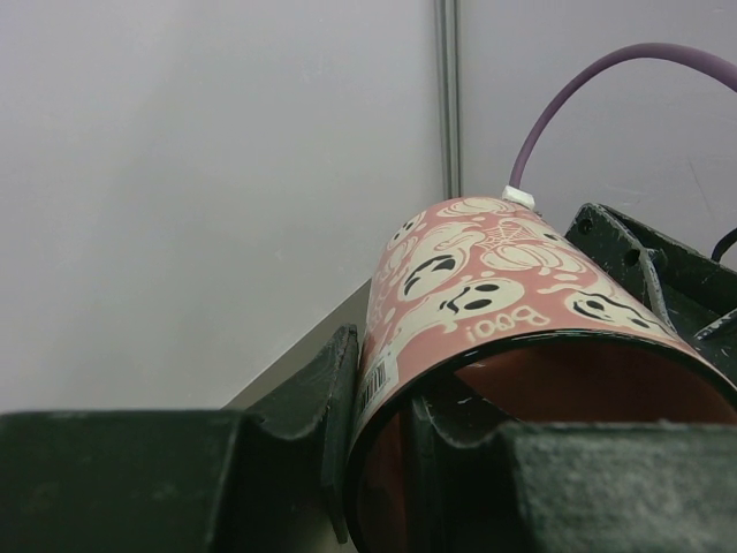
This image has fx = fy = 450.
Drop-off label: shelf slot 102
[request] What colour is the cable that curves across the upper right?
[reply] The cable is purple.
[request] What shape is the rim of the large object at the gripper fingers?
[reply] Round
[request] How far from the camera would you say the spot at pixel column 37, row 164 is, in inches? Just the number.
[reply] 15.7
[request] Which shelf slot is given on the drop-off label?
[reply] Slot 102
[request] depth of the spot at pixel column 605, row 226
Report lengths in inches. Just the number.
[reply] 7.7
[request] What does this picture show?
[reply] A pink cup printed with ghosts and pumpkins sits tilted between dark gripper fingers, with pale panels behind it.
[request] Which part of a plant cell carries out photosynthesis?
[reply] The chloroplast
